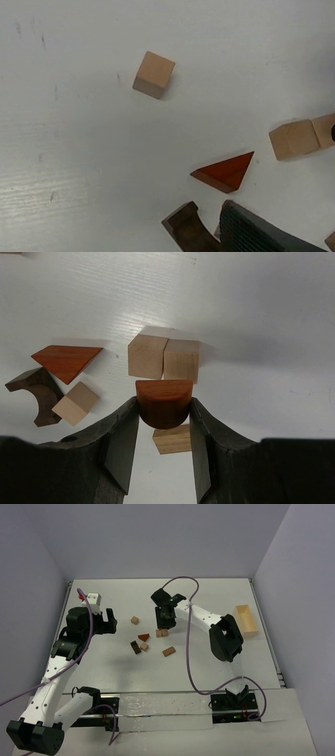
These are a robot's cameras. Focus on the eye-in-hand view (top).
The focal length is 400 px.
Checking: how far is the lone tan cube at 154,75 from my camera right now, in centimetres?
38.2 cm.

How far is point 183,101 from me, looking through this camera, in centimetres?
41.3 cm.

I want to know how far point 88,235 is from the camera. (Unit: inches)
13.9 in.

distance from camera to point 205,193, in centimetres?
39.0 cm.

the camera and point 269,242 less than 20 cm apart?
Yes.

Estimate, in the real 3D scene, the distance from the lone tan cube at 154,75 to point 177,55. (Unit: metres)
0.058 m.

